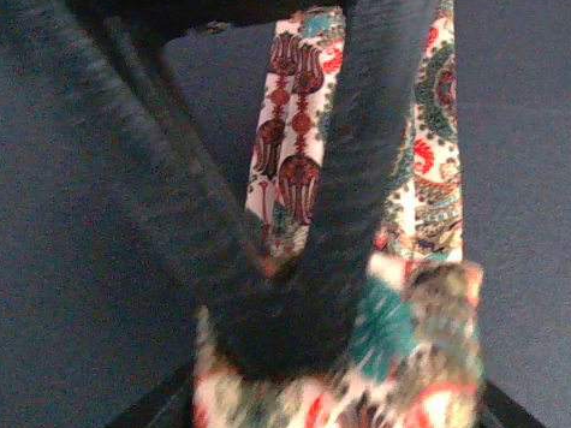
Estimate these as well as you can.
Q1. Tell me if the spot at (345,411) is farther away than the spot at (507,120). Reply YES or NO.
A1. NO

Q2. What's the z-distance of the spot at (94,344) from the camera? Tell me briefly.
A2. Maybe 4.4in.

Q3. Taking 2in as the threshold, is the spot at (500,339) beyond it from the camera? Reply YES or NO.
A3. YES

Q4. The spot at (500,339) from the spot at (111,277), distance? Tell me briefly.
A4. Straight line: 3.7in.

Q5. Looking at this photo, what's the depth of the spot at (376,283)? Tell me briefly.
A5. It's roughly 2.9in from the lens.

